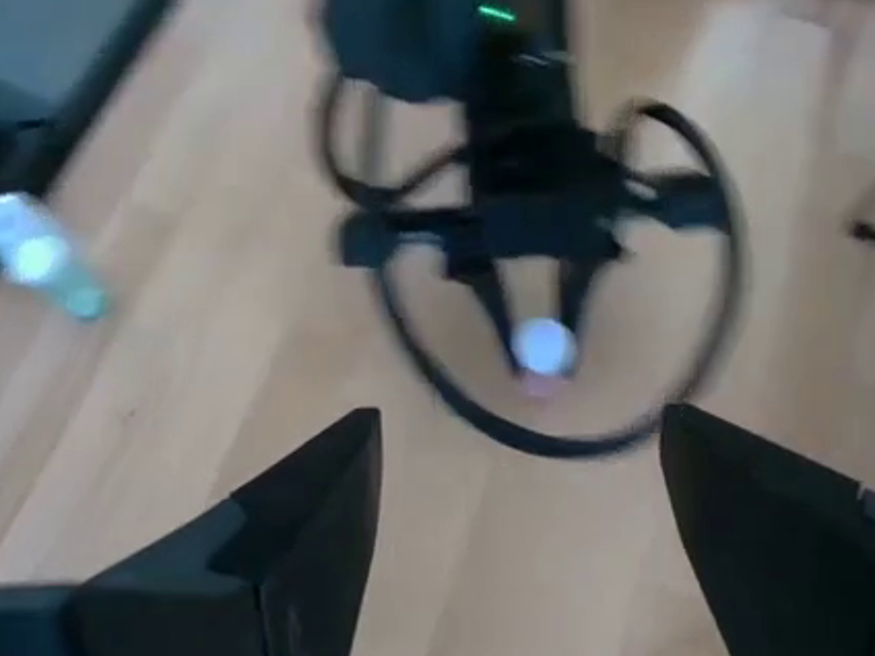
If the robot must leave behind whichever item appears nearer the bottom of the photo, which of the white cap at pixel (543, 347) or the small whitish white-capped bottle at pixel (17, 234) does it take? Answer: the small whitish white-capped bottle
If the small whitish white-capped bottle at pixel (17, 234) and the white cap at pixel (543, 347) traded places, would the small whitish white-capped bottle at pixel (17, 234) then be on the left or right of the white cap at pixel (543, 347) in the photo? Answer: right
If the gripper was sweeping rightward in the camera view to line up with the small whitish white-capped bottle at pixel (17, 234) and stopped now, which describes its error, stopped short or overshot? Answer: overshot
